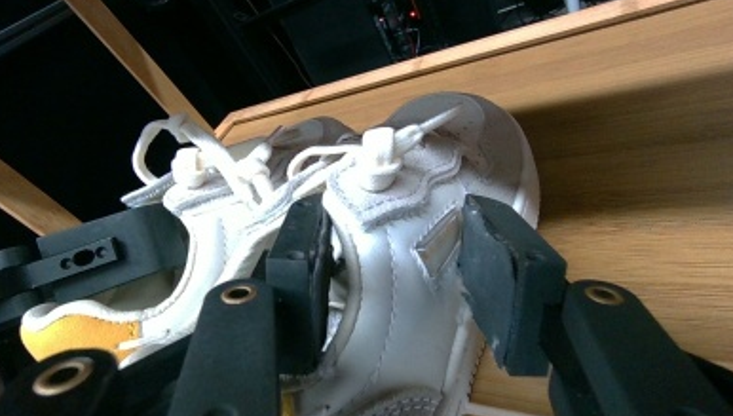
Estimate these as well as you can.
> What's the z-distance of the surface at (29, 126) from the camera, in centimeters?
92.8
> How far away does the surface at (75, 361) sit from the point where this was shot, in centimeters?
5.5
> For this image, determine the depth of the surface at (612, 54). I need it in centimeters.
20.2
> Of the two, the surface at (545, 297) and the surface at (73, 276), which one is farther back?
surface at (73, 276)
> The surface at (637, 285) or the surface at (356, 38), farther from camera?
surface at (356, 38)
